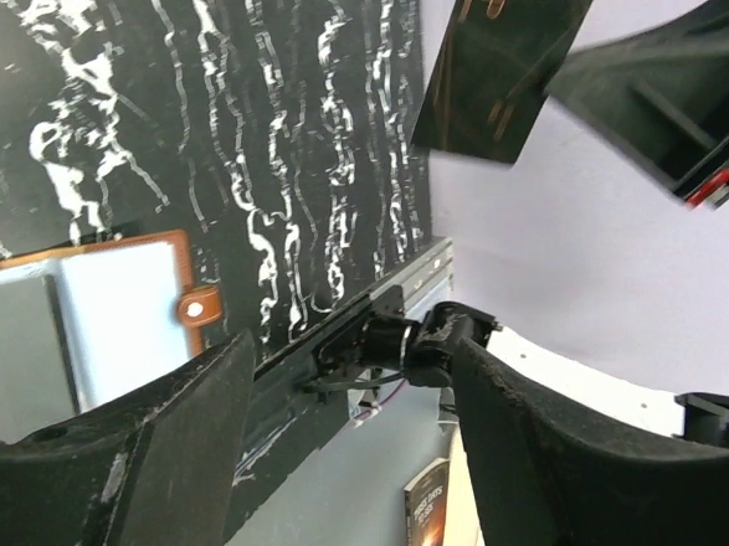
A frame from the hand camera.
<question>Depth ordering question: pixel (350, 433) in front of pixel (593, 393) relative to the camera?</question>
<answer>Nope.</answer>
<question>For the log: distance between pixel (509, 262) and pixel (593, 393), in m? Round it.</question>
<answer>0.33</answer>
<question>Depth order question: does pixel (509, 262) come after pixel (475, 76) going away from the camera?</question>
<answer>Yep.</answer>
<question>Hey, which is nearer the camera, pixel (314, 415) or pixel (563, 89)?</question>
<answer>pixel (563, 89)</answer>
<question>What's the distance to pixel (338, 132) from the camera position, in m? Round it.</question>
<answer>0.50</answer>
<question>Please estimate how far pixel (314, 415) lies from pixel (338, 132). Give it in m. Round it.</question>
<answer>0.29</answer>
